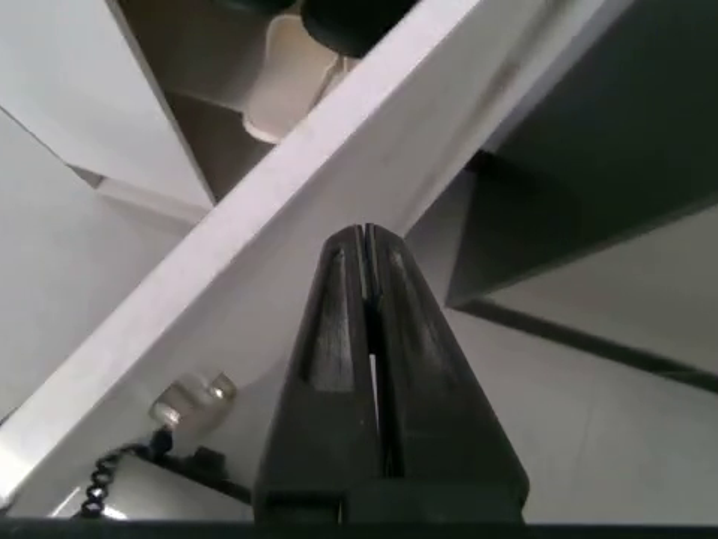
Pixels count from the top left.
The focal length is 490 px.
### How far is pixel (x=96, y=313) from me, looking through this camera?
Approximately 31 in.

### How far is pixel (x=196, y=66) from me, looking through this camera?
Approximately 22 in.

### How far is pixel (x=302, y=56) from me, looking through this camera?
Approximately 22 in.

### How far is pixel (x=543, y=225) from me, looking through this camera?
Approximately 24 in.

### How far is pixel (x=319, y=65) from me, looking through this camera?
Approximately 22 in.

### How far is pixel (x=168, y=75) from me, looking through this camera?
Approximately 22 in.

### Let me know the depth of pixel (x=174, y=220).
Approximately 33 in.

